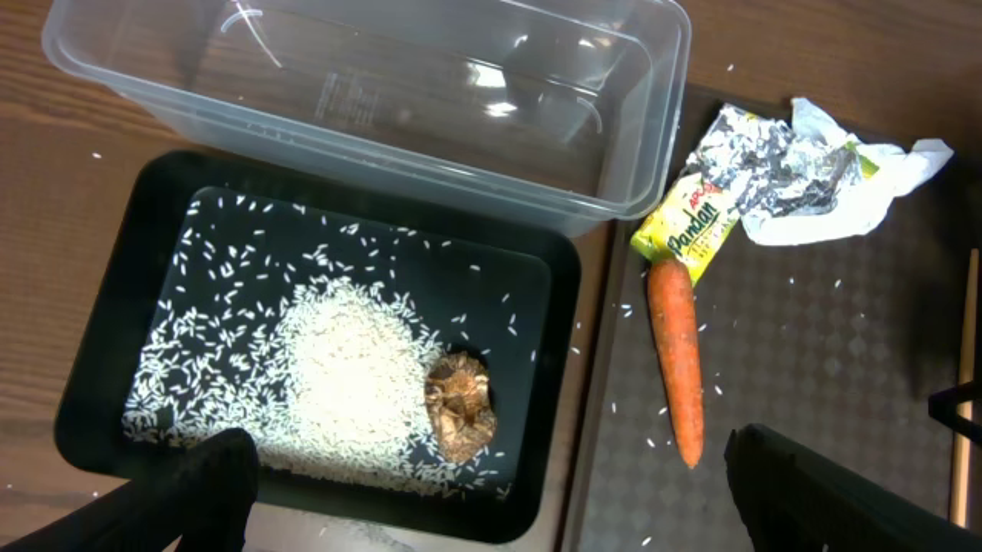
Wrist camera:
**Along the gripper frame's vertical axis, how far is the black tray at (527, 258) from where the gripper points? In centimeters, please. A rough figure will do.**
Down by 7 centimeters.

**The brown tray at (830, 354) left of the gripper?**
No.

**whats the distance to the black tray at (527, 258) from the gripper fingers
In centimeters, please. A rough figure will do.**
25 centimeters.

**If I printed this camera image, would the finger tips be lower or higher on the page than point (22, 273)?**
Lower.

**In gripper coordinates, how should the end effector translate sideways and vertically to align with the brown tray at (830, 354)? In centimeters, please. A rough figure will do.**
Right by 24 centimeters; down by 13 centimeters.

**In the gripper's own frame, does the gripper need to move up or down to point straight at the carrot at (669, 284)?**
Down.

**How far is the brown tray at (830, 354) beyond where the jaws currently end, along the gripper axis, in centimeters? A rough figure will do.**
22 centimeters.

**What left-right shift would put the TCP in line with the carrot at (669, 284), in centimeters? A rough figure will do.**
Right by 11 centimeters.

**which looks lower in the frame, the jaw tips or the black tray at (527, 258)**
The jaw tips.

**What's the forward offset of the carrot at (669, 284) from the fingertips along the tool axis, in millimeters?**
216 millimeters.

